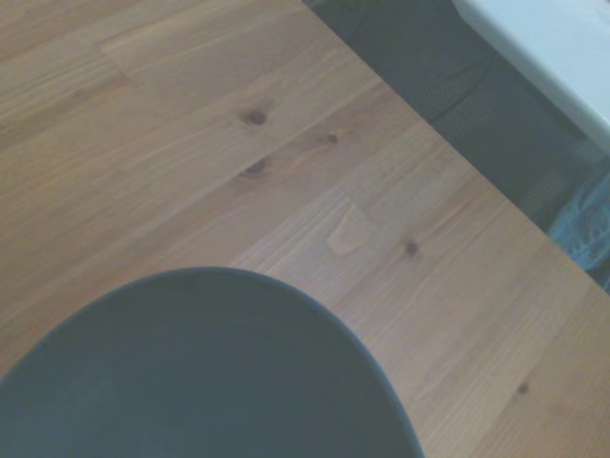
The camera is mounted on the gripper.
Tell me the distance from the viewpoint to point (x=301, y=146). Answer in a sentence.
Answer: The range from the camera to point (x=301, y=146) is 435 millimetres.
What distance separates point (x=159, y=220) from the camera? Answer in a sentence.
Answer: From the viewpoint of this photo, point (x=159, y=220) is 371 millimetres away.
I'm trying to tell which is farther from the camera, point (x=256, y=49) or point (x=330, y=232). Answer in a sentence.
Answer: Seen from the camera, of point (x=256, y=49) and point (x=330, y=232) the further one is point (x=256, y=49).
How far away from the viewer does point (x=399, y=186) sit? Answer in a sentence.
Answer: Point (x=399, y=186) sits 446 millimetres from the camera.
